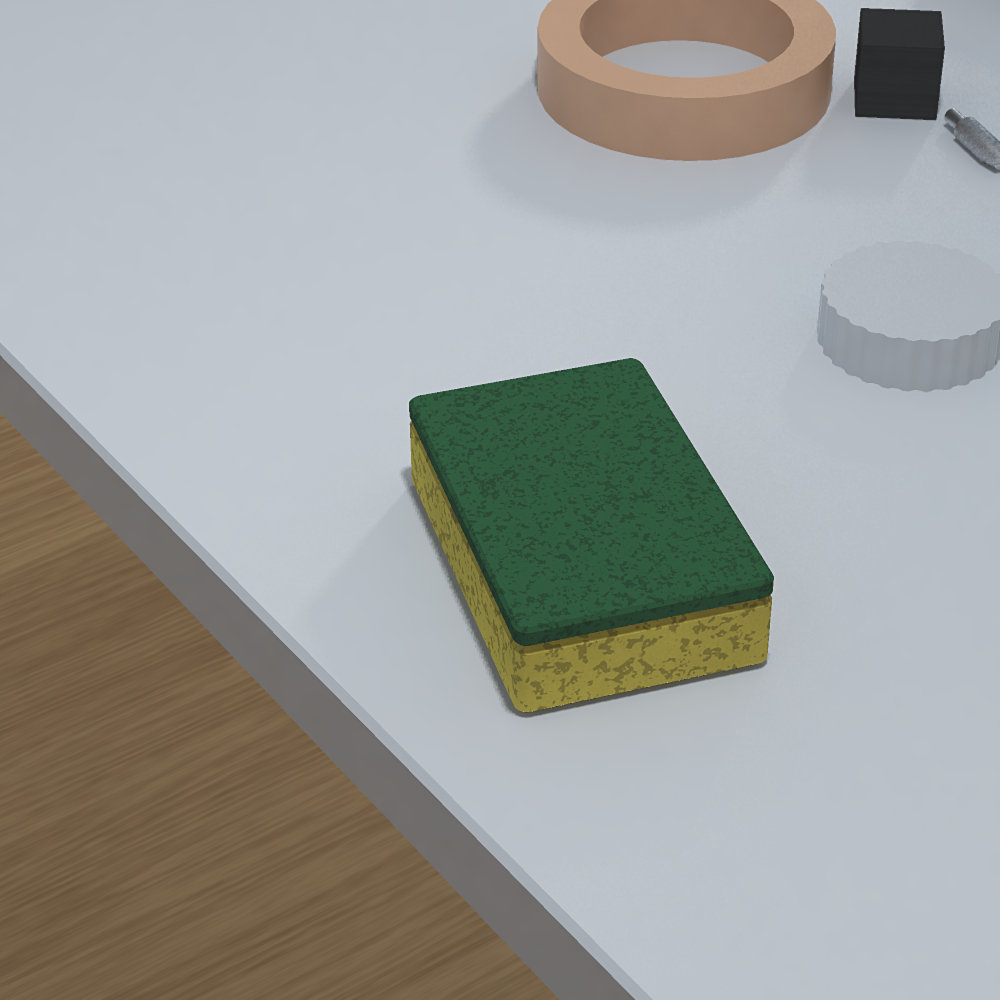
Depth of the surface at (791, 370) from the viewer? The camera is separated from the surface at (791, 370) by 70.8 centimeters.
From the viewpoint of this shot, is the sponge at pixel (587, 534) under 43 centimeters away? Answer yes or no. No.
From this vantage point, how far off is the cube at pixel (898, 64)? The depth at the cube at pixel (898, 64) is 81.8 centimeters.
Estimate the distance between the camera and the surface at (928, 363). The surface at (928, 363) appears at a camera distance of 69.2 centimeters.
